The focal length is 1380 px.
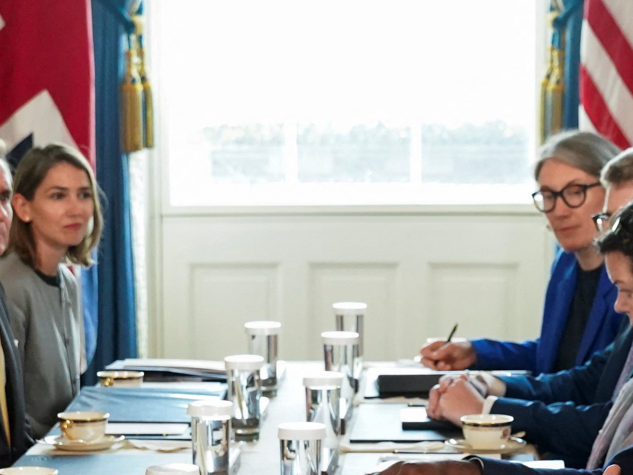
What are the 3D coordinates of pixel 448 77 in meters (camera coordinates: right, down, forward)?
(0.58, -0.70, 6.21)

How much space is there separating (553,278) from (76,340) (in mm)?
1527

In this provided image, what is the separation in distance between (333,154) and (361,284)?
60 cm

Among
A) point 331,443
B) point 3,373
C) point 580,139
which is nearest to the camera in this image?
point 331,443

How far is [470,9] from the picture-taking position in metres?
6.21

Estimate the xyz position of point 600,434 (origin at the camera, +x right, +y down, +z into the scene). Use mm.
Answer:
(612, 426, 3037)

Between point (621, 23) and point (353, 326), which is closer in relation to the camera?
point (353, 326)

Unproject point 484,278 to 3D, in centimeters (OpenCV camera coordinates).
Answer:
(72, 18, 608)

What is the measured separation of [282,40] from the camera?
20.5ft

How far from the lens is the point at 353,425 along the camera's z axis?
10.9ft

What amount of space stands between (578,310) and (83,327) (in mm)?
1587

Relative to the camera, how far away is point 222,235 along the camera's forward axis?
6.12 meters

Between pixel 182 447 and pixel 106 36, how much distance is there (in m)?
3.07

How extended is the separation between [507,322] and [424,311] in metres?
0.36

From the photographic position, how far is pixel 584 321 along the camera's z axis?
13.8 ft

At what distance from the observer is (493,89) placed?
20.4 ft

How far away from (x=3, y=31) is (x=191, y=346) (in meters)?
1.61

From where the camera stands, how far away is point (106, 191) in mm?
5697

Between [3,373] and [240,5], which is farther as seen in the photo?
[240,5]

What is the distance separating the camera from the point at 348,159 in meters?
6.23

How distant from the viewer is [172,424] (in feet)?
10.7

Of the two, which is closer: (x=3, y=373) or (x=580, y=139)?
(x=3, y=373)

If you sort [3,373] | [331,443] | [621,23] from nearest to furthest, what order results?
[331,443]
[3,373]
[621,23]
